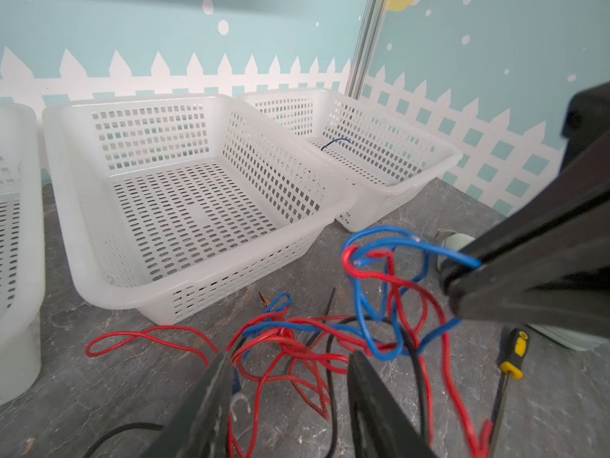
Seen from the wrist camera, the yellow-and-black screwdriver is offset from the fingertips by 24.4 centimetres to the right.
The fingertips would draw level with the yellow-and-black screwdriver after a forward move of 12.1 centimetres.
